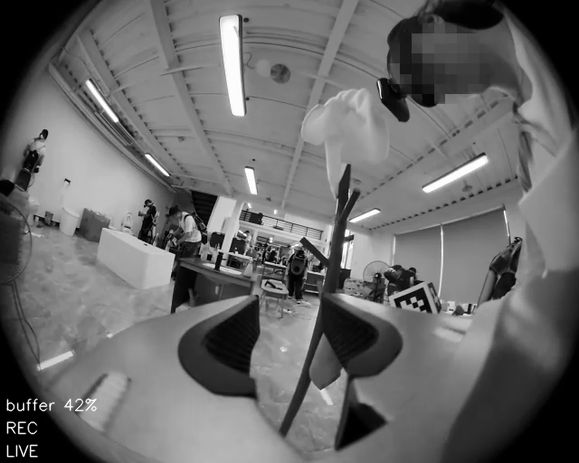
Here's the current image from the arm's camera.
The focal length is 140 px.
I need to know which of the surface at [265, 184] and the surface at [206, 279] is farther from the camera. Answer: The surface at [265, 184]
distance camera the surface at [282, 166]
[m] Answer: 2.71 metres
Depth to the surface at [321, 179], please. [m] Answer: 2.86 metres
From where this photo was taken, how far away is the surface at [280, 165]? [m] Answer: 2.70 metres
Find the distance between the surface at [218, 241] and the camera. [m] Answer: 3.99 metres
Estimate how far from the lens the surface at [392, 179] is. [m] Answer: 2.22 metres
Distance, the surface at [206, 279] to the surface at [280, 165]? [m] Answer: 2.45 metres
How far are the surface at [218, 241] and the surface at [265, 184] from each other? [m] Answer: 2.33 metres
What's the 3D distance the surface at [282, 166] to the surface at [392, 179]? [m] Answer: 2.23 metres
